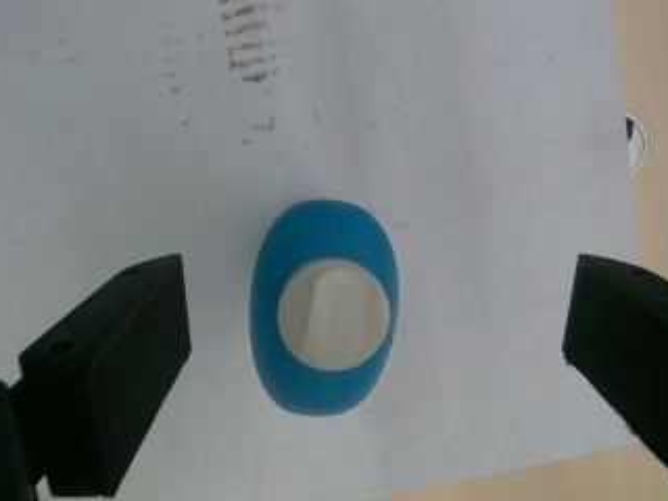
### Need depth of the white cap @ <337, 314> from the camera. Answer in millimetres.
129 millimetres

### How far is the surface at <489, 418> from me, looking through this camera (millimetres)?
343 millimetres

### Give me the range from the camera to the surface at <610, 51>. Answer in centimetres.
33.3 centimetres

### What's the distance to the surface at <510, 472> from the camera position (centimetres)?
35.0 centimetres

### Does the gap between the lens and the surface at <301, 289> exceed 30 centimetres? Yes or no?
no

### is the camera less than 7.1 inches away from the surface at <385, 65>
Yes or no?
no

